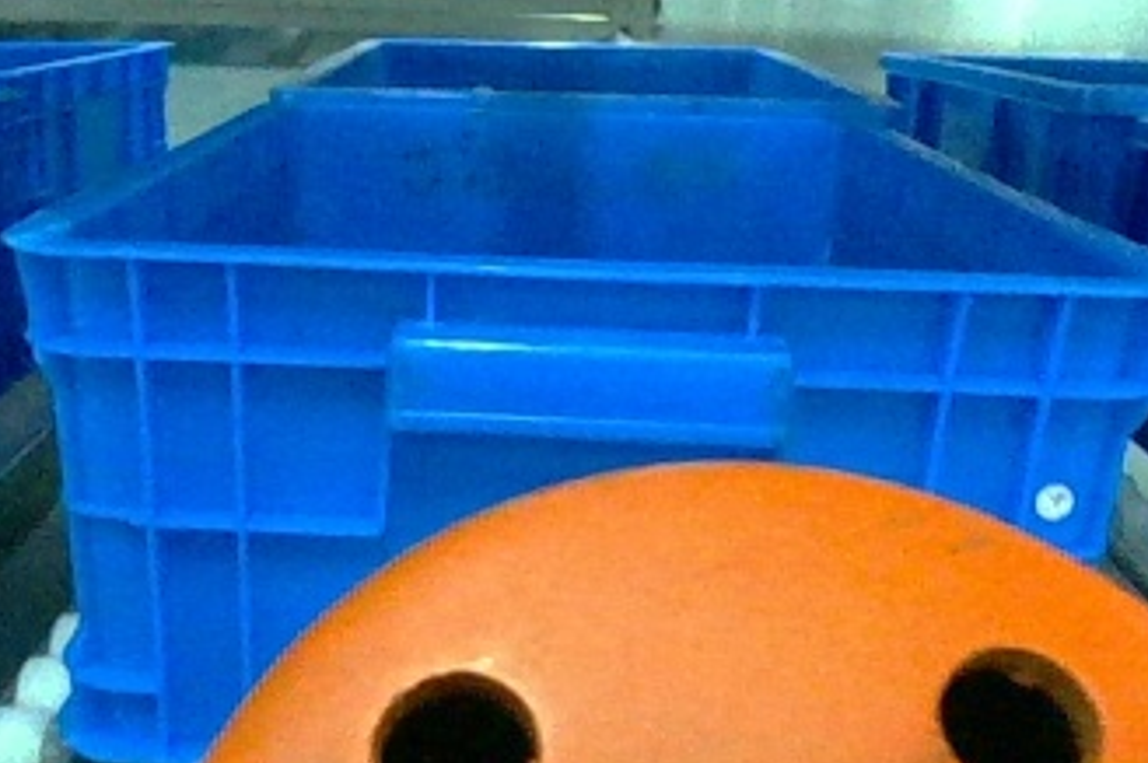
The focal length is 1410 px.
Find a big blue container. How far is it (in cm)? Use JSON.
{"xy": [369, 316], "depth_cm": 36.4}
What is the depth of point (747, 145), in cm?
74.0
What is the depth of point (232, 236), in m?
0.611
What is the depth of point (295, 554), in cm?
39.5
